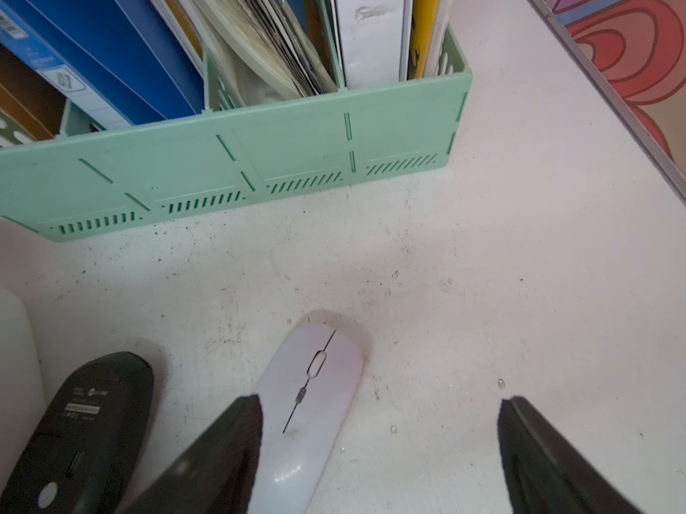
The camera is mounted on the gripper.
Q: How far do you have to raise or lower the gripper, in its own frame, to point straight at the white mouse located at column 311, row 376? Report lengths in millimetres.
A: Down by 68 millimetres.
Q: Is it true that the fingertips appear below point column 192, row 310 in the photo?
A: Yes.
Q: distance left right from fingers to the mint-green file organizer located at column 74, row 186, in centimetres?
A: Left by 20.7 centimetres.
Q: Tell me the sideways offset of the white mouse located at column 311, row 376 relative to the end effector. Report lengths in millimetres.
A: Left by 48 millimetres.
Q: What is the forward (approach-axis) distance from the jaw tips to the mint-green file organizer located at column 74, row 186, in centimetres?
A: 13.0 centimetres.
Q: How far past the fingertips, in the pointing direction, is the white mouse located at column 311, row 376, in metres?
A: 0.072 metres.
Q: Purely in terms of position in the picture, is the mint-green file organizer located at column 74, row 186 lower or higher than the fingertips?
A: Higher.
